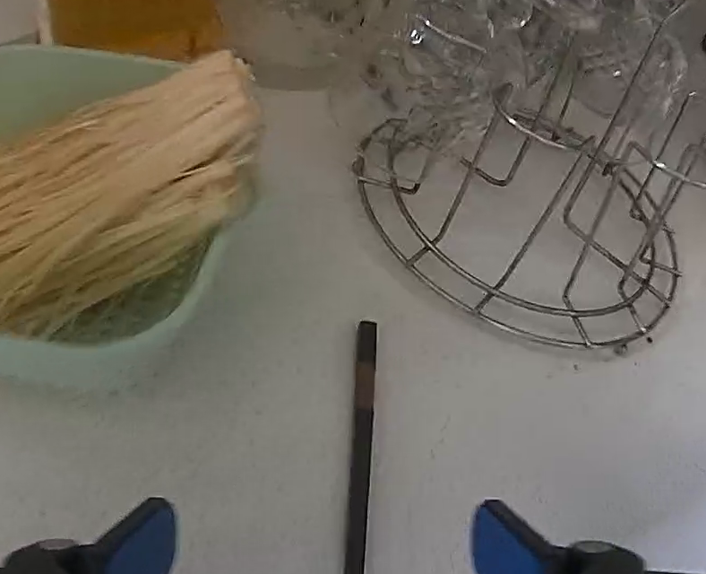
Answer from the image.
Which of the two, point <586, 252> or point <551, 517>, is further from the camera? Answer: From the camera's viewpoint, the farther of point <586, 252> and point <551, 517> is point <586, 252>.
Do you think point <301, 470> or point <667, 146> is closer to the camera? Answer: Checking point <301, 470> against point <667, 146>, the one with less depth is point <301, 470>.
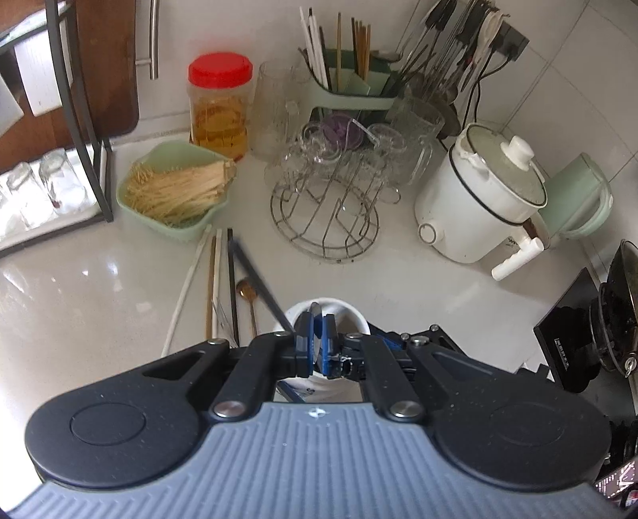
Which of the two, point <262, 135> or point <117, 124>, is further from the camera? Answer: From the camera's viewpoint, the farther of point <262, 135> and point <117, 124> is point <262, 135>.
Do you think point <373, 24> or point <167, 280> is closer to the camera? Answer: Checking point <373, 24> against point <167, 280>, the one with less depth is point <167, 280>.
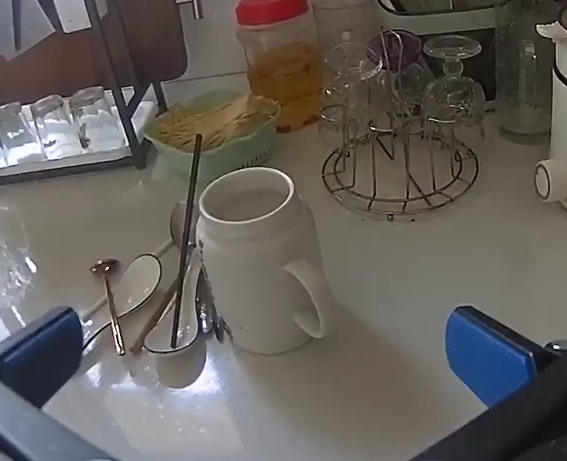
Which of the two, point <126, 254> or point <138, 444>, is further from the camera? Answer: From the camera's viewpoint, the farther of point <126, 254> and point <138, 444> is point <126, 254>.
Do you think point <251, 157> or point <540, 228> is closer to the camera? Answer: Checking point <251, 157> against point <540, 228>, the one with less depth is point <540, 228>.
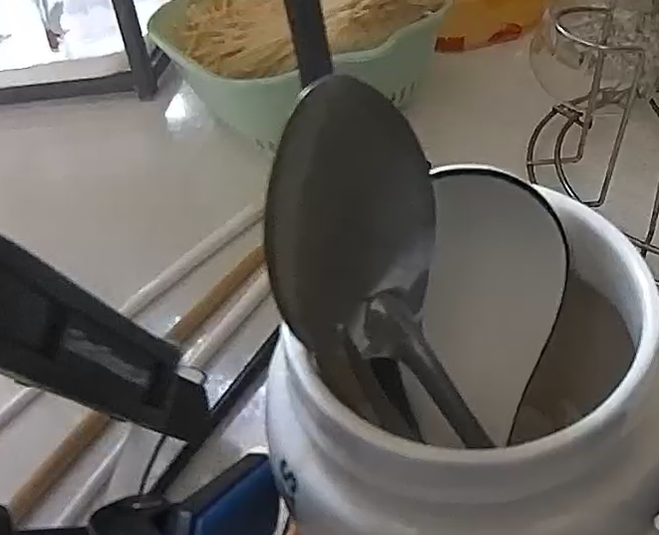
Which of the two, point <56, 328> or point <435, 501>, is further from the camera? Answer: From the camera's viewpoint, the farther of point <56, 328> and point <435, 501> is point <56, 328>.
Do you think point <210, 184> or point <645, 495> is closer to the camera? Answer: Checking point <210, 184> against point <645, 495>, the one with less depth is point <645, 495>.
